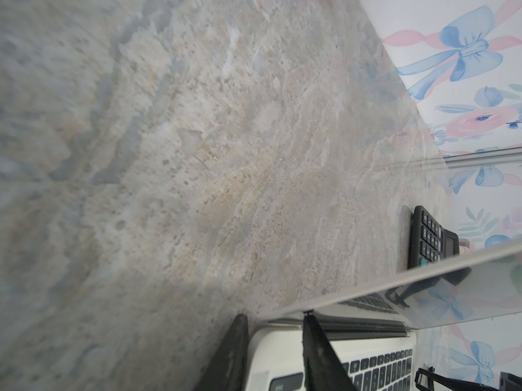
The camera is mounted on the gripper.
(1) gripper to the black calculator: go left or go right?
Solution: Right
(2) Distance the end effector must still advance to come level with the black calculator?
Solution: Roughly 21.0 centimetres
